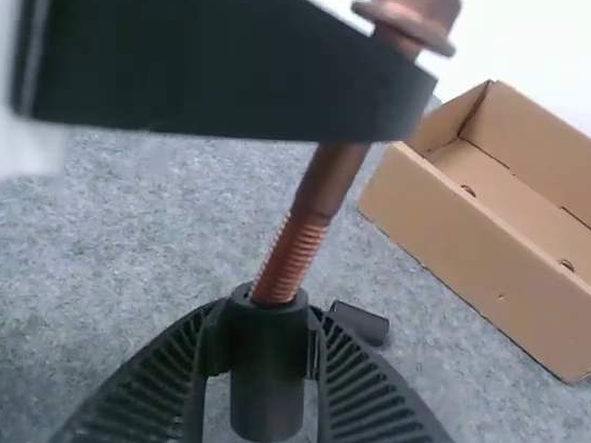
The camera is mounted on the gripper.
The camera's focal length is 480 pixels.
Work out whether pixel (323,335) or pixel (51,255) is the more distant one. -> Pixel (51,255) sits farther back.
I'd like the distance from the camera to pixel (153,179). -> 327 mm, roughly.
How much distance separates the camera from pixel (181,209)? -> The camera is 318 mm from pixel (181,209).
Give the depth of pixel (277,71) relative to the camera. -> Depth: 62 mm.
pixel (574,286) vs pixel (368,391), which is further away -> That would be pixel (574,286).
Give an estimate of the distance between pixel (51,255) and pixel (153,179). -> My estimate is 84 mm.
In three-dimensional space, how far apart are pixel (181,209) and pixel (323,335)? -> Around 227 mm.
